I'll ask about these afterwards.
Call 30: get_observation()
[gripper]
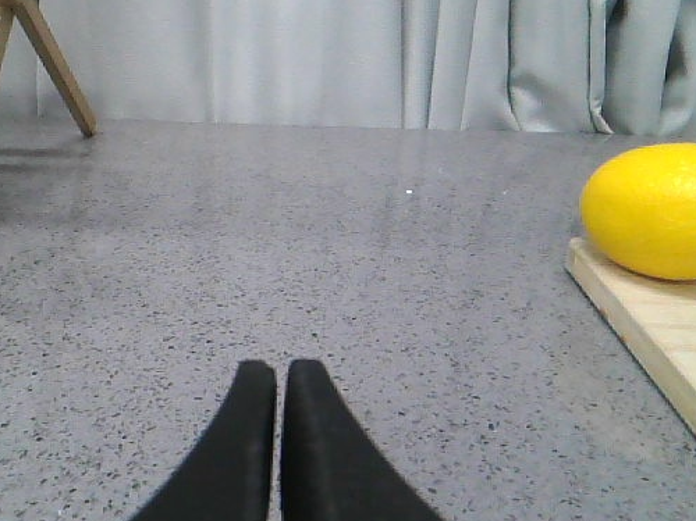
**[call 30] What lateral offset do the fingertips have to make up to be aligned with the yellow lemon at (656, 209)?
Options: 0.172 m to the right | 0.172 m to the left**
0.172 m to the right

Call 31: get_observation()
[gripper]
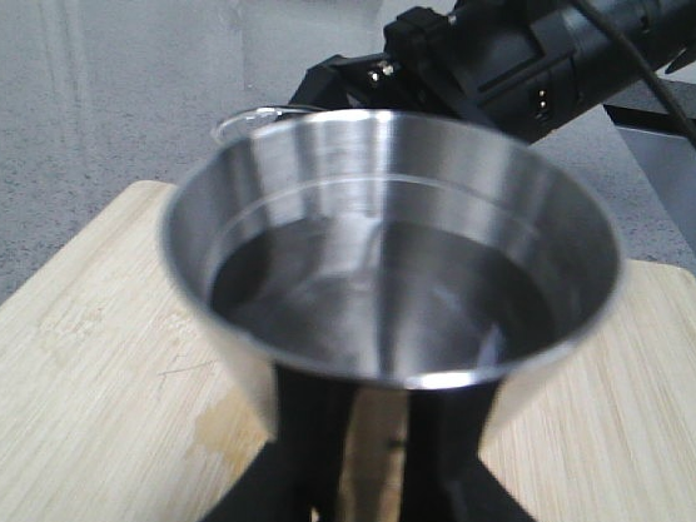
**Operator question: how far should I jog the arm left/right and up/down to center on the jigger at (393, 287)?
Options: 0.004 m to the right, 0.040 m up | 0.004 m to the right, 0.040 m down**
0.004 m to the right, 0.040 m up

